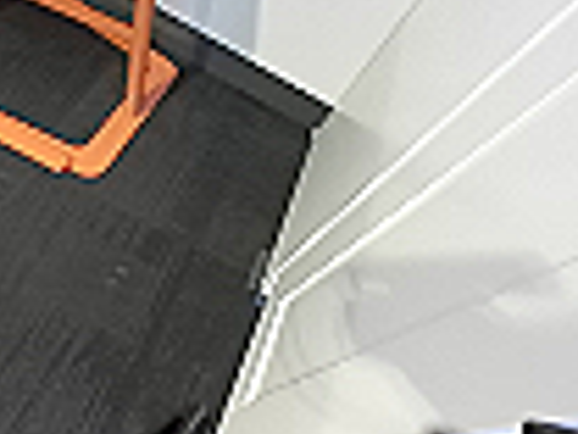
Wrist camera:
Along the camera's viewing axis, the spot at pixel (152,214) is 1.045 meters out.
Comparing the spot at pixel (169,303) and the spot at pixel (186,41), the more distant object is the spot at pixel (186,41).
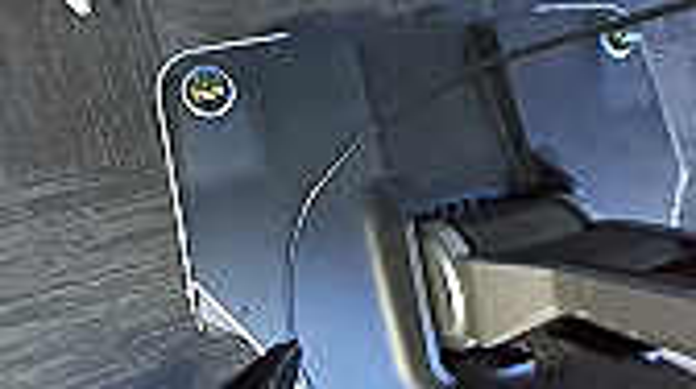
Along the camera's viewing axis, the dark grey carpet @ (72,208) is 0.602 meters out.
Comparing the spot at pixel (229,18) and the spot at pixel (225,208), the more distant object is the spot at pixel (229,18).
